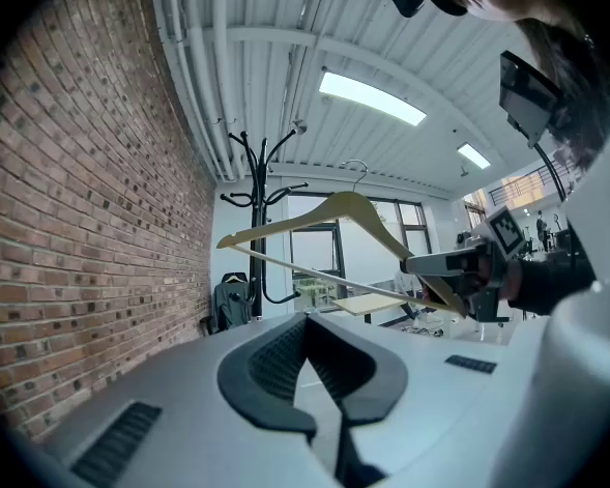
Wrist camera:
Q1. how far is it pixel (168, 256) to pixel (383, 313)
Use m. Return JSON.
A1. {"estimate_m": 3.09}

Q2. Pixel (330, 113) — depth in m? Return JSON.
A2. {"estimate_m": 1.52}

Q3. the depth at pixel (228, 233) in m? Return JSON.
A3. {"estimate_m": 2.09}

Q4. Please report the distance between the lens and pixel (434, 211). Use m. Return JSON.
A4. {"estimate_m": 3.32}

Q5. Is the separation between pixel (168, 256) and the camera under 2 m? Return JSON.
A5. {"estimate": true}

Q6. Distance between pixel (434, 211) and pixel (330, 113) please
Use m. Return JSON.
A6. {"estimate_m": 3.60}

